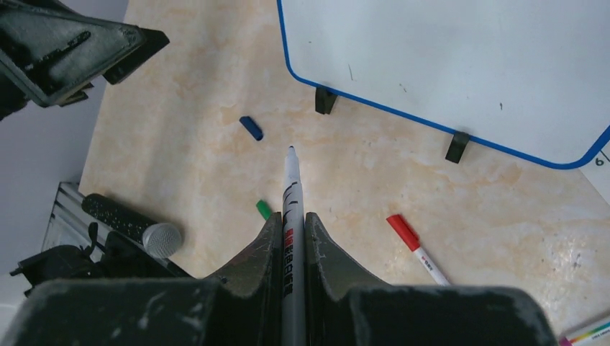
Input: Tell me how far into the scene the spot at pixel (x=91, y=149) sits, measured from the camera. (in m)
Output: 0.606
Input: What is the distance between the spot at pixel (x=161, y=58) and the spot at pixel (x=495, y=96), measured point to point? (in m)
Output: 0.504
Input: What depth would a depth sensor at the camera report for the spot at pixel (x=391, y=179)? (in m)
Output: 0.335
